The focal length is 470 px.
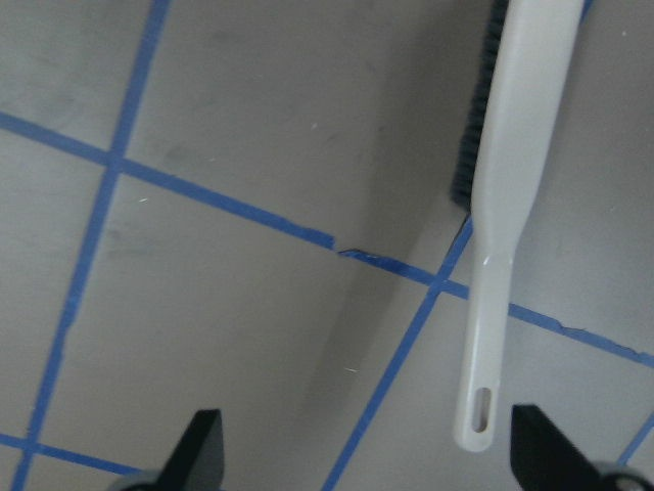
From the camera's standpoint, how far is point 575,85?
0.31m

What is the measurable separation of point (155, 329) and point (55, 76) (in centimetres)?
17.9

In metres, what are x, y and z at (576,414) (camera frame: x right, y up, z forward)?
(0.206, -0.146, 0.398)

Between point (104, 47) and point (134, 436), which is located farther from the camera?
point (134, 436)

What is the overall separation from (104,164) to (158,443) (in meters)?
0.22

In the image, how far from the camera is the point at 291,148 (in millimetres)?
308

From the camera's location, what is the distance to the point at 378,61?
295 mm

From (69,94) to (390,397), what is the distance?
312 millimetres

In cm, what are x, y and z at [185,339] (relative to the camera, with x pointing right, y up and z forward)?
(-10.9, -7.1, 34.8)

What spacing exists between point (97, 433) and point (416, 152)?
32.4 cm

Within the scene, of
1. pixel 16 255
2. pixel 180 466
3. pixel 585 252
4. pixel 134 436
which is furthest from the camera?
pixel 134 436

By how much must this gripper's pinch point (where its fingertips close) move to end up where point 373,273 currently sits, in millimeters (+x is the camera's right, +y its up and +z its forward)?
(18, 37, 182)

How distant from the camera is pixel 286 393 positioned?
0.37 m

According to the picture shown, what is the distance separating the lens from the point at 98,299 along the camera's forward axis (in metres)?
0.33

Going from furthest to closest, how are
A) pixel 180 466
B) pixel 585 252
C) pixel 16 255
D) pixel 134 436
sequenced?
1. pixel 134 436
2. pixel 585 252
3. pixel 16 255
4. pixel 180 466

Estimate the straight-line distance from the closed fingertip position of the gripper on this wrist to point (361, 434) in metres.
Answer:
0.25

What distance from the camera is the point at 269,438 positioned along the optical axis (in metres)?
0.38

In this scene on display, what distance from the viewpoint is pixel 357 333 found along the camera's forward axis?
0.36 m

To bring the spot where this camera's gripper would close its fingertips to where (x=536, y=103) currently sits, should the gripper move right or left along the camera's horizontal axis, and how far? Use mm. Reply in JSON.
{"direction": "right", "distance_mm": 102}

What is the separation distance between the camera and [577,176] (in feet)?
1.08

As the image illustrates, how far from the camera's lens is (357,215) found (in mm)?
327

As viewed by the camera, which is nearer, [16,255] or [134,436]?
[16,255]

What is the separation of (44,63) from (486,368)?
0.32 meters

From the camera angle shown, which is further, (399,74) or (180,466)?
(399,74)

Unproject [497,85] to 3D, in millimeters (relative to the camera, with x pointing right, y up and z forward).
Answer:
(90, 86, 259)

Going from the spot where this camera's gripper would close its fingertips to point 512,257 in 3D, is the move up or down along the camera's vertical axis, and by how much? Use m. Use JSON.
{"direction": "up", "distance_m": 0.051}

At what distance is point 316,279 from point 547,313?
18.1 centimetres
